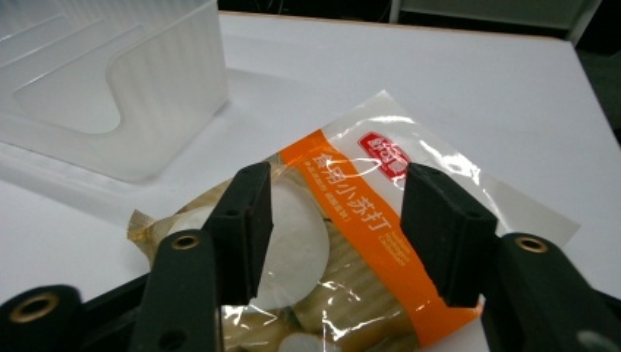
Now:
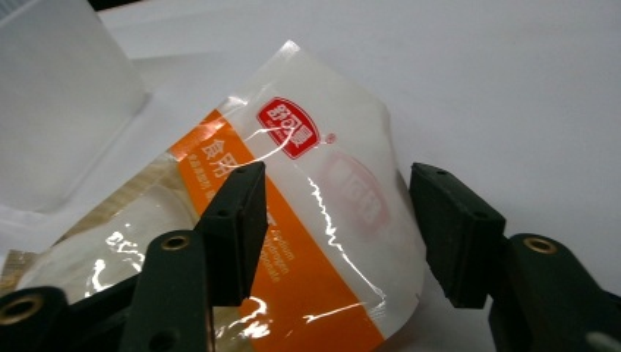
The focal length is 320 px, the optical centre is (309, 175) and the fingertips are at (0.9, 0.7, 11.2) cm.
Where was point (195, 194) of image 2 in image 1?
[317, 193]
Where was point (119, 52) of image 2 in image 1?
[223, 60]
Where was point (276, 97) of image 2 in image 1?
[372, 131]
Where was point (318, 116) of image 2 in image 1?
[410, 153]
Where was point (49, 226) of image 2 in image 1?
[142, 196]
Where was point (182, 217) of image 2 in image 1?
[313, 210]
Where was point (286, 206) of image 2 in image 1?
[394, 214]
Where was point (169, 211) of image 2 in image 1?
[302, 203]
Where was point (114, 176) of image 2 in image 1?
[205, 165]
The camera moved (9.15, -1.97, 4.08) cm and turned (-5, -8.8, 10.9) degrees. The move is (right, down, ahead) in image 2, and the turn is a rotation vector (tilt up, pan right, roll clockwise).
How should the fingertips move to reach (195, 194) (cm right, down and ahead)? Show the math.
In image 1: (317, 193)
Lens distortion: small
Without the rotation = (317, 193) rotated by (5, 8.8, -10.9) degrees = (367, 159)
Shift in x = 367 - 195 = 172 px
Pixels from centre = 367 - 309 = 58 px
Depth = (focal length × move right - pixels from centre × move ahead) / shift = (320 × 9.15 - 58 × 4.08) / 172 = (2928 - 236.64) / 172 = 2691.36 / 172 = 15.6 cm
Right of the camera = (x - centre x) × depth / focal length = (195 - 309) × 15.6 / 320 = -5.6 cm
Down from the camera = (y - centre y) × depth / focal length = (194 - 175) × 15.6 / 320 = 0.9 cm
From the fingertips = (right, down, depth) - fingertips = (-5.6, 0.9, 15.6) - (0.9, 0.7, 11.2) = (-6.5, 0.2, 4.4) cm
Between the fingers? no
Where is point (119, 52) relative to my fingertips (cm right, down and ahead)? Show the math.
In image 1: (223, 60)
Lens distortion: small
Without the rotation = (223, 60) rotated by (5, 8.8, -10.9) degrees = (249, 46)
Shift in x = 249 - 119 = 130 px
Pixels from centre = 249 - 309 = -60 px
Depth = (focal length × move right - pixels from centre × move ahead) / shift = (320 × 9.15 - (-60) × 4.08) / 130 = (2928 - (-244.8)) / 130 = 3172.8 / 130 = 24.4 cm
Right of the camera ≈ -14.7 cm
Down from the camera ≈ -9.6 cm
From the fingertips = (right, down, depth) - fingertips = (-14.7, -9.6, 24.4) - (0.9, 0.7, 11.2) = (-15.6, -10.3, 13.2) cm
Between the fingers? no
